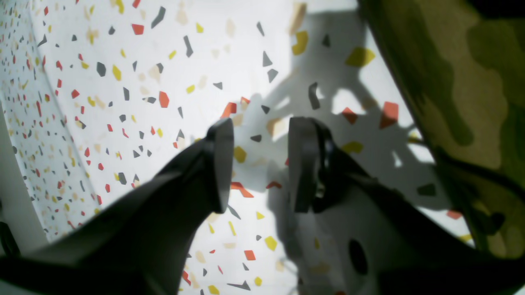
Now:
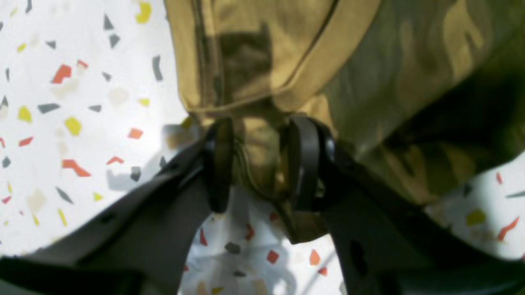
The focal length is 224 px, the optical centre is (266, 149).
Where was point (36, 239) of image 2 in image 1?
[212, 242]
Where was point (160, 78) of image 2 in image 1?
[318, 107]
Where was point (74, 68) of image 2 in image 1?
[238, 105]
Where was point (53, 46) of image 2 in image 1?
[221, 87]
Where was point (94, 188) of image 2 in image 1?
[256, 208]
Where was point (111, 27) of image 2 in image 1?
[270, 62]
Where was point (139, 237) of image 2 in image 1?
on the gripper
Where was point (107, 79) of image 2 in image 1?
[267, 112]
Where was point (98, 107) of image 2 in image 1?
[259, 137]
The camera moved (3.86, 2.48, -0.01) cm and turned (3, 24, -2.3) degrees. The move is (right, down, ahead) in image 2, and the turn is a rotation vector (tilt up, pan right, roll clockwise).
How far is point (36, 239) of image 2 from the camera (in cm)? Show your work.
In image 1: (212, 242)
Lens distortion: too large to triangulate
Depth: about 15.7 cm
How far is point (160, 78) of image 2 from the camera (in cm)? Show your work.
In image 1: (318, 107)
Lens distortion: small
Without the rotation = (318, 107) rotated by (-3, -24, 2.3) degrees = (224, 120)
Shift in x = 224 - 160 = 64 px
Pixels from centre = 224 - 266 = -42 px
Depth = (focal length * move right - pixels from centre * move ahead) / shift = (224 * 3.86 - (-42) * (-0.01)) / 64 = (864.64 - 0.42) / 64 = 864.22 / 64 = 13.5 cm
